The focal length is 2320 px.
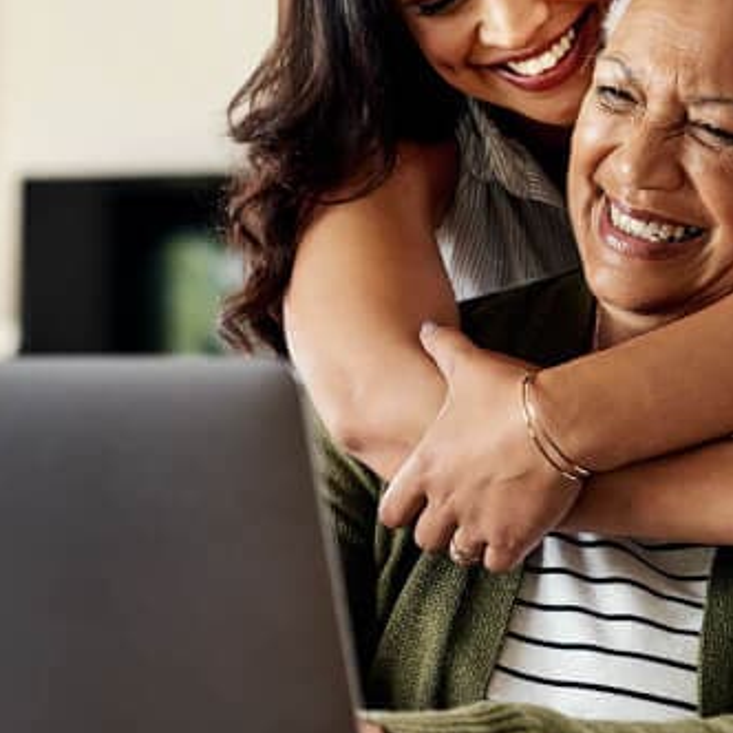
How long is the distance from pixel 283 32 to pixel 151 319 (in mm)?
3794

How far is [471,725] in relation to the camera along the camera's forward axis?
4.20 ft

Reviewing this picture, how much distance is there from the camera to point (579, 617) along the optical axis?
1.68 meters

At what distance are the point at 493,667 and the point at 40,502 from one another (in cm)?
68

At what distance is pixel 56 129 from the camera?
593cm

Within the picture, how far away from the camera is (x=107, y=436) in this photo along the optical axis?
1036 mm

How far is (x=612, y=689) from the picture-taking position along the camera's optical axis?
164cm

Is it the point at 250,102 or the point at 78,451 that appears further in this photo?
the point at 250,102

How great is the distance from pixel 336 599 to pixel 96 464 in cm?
12

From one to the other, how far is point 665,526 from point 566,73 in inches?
22.3

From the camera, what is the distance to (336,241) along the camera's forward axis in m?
1.94

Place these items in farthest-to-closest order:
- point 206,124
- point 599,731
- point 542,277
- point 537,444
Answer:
point 206,124 > point 542,277 > point 537,444 > point 599,731

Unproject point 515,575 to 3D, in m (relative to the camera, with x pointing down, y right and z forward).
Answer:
(0.15, 0.11, 1.70)

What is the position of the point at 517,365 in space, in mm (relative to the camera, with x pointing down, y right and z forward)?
(-1, 110, 1683)

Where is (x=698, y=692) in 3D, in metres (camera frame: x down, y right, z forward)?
(0.22, 0.23, 1.60)

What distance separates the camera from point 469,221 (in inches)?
82.8

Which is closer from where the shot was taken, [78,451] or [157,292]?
[78,451]

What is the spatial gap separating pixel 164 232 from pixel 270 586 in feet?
16.0

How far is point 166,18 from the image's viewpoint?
5.85m

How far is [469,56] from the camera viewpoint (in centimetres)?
208

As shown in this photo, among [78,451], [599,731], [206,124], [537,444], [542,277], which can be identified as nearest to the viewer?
[78,451]

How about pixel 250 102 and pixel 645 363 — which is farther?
pixel 250 102

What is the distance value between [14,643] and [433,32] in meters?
1.11
